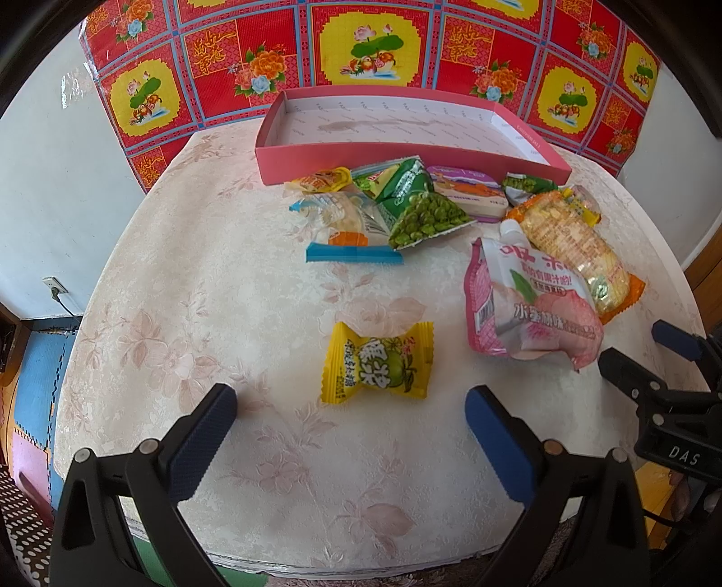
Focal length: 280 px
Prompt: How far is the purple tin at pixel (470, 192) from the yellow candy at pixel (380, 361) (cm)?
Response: about 13.4 cm

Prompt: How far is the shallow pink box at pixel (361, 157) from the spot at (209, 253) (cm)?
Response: about 12.2 cm

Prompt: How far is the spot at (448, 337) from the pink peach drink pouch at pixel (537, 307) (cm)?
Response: about 4.6 cm

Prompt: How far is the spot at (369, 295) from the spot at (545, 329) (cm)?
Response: about 8.7 cm

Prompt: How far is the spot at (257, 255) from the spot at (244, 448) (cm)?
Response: about 10.5 cm

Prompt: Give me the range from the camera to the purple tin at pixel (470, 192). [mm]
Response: about 162 mm

